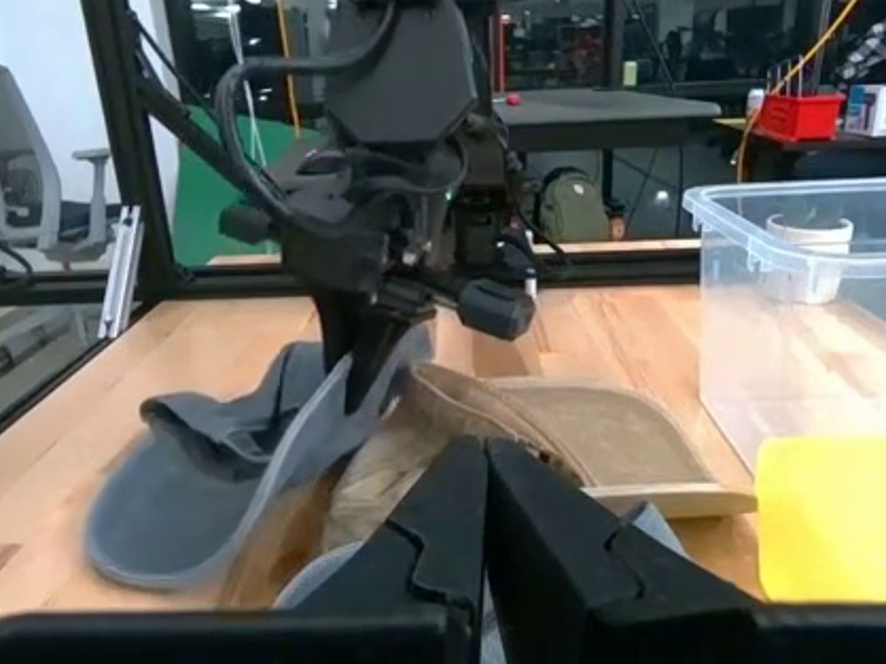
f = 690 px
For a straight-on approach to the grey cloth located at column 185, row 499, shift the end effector 154 millimeters left and 174 millimeters down.
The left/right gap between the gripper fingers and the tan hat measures 94 millimeters right.
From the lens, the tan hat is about 426 millimeters away.
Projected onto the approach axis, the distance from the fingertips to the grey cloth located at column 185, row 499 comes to 255 millimeters.
